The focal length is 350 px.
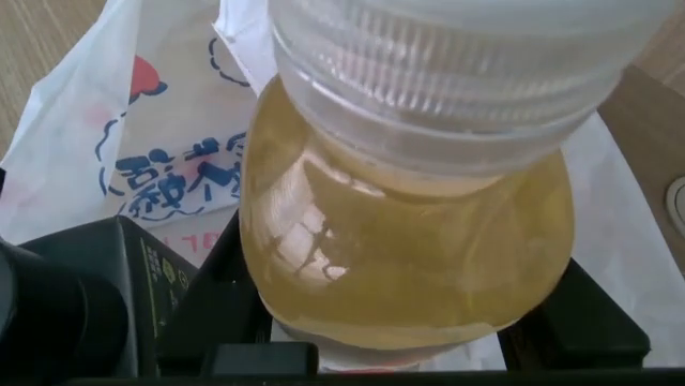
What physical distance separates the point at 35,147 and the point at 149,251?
8.5cm

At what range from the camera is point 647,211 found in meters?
0.205

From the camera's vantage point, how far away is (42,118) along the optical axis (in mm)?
155

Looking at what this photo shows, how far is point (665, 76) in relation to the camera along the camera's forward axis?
9.62 inches

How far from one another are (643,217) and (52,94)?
0.316m

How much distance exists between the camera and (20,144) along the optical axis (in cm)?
15.4

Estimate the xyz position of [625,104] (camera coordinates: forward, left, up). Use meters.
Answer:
(0.244, -0.200, 0.060)

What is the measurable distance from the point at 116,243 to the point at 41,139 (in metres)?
0.085

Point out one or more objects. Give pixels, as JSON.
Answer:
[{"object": "bottle", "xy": [407, 247]}, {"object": "bag", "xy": [127, 139]}]

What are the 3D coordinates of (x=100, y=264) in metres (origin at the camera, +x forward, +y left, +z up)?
(0.109, 0.076, -0.023)

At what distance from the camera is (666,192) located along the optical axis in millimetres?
211

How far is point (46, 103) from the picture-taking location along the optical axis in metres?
0.155

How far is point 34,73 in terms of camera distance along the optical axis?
23.5cm

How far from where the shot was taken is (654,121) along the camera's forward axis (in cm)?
23.6
